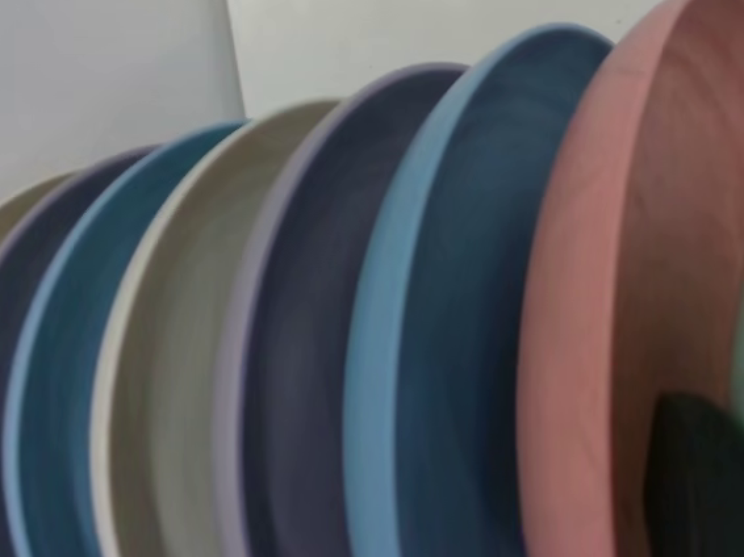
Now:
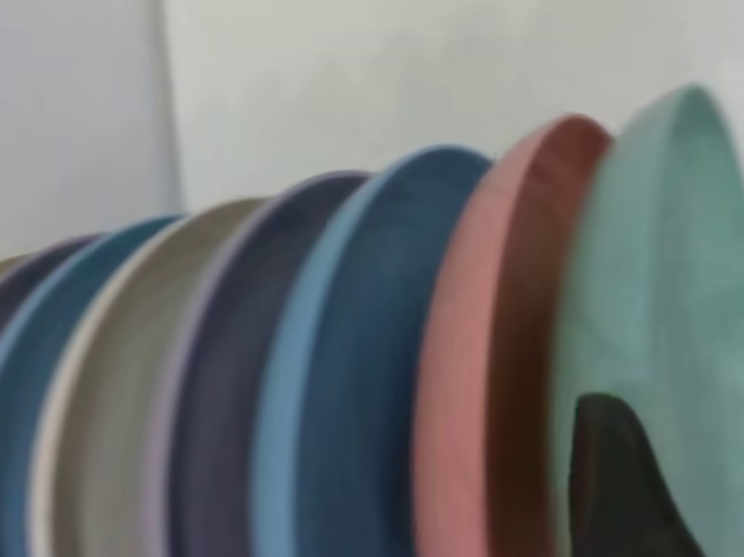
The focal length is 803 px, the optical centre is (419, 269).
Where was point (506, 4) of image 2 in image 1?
out of view
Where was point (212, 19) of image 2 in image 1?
out of view
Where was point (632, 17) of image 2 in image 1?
out of view
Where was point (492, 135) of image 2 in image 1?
[596, 25]
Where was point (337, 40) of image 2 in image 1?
out of view
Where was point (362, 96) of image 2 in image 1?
out of view
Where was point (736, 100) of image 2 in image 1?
out of view
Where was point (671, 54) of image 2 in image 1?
out of view
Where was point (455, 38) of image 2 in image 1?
out of view
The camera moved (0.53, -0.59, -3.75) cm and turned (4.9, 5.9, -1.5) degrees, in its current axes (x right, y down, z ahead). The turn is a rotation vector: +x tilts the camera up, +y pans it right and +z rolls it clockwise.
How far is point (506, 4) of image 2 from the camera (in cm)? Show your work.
Same point in image 1: out of view, so can't triangulate
Depth ≈ 37.0 cm
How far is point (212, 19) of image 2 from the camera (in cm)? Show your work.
Same point in image 1: out of view, so can't triangulate
Depth ≈ 45.2 cm
